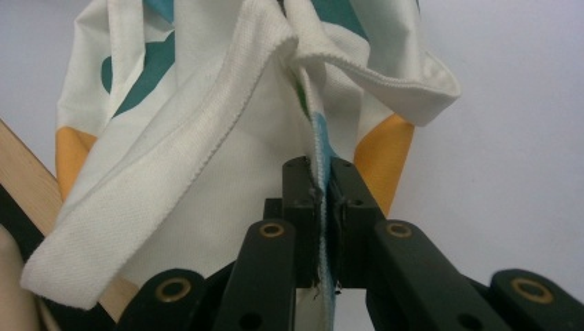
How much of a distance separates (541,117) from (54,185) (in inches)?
13.89

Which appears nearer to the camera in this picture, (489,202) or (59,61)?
(489,202)

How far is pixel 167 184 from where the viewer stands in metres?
0.090

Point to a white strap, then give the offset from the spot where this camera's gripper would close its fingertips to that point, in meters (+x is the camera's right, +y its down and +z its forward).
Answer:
[138, 221], offset (-0.055, 0.010, -0.023)

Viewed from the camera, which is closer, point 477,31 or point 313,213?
point 313,213

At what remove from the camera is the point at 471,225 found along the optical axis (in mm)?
187

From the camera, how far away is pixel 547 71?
0.769 ft

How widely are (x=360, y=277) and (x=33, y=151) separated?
0.825ft

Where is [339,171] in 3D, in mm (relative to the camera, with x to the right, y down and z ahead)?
(15, 2, 93)

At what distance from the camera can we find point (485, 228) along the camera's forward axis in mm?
186

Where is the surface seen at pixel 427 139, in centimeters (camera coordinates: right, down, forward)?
(9.6, -1.8, 21.1)

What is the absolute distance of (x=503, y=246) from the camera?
7.16 inches

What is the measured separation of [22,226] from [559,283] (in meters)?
0.346

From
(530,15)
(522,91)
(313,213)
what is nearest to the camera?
(313,213)

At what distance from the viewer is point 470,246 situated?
0.596ft

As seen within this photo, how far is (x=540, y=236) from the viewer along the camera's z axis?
184mm

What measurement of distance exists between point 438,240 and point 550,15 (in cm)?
23.1

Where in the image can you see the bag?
(227,117)

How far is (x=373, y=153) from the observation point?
5.60 inches
